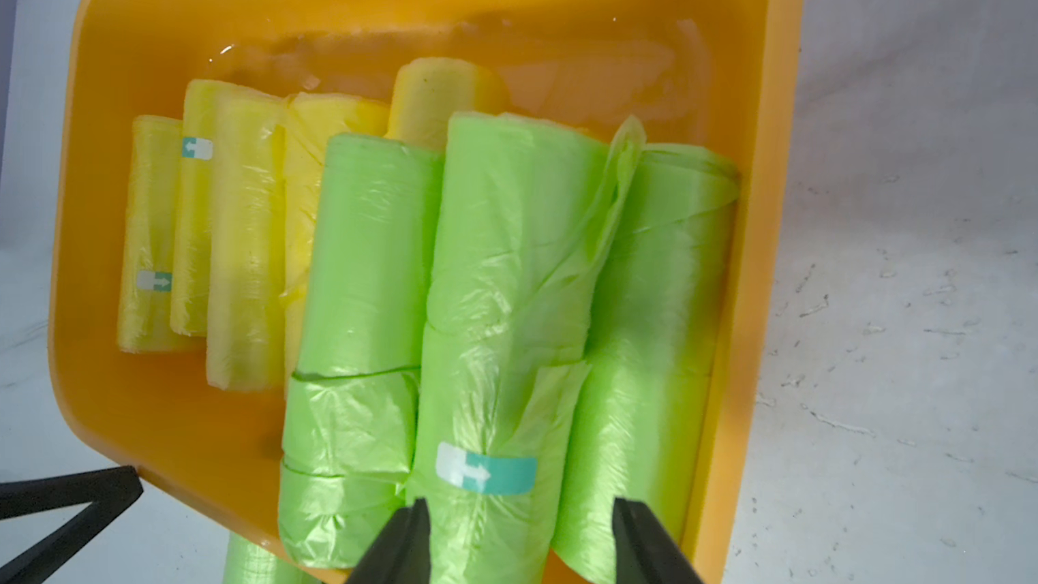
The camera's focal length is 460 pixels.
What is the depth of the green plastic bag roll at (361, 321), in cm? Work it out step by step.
True size ≈ 12.4 cm
Edge pixels: (333, 567), (383, 139)
Apparent size = sqrt((383 - 333)^2 + (567 - 139)^2) = 431 px
Depth = focal length * true size / apparent size = 460 * 12.4 / 431 = 13.2 cm
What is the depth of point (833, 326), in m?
0.17
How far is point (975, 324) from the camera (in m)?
0.16
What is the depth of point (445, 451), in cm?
12.6
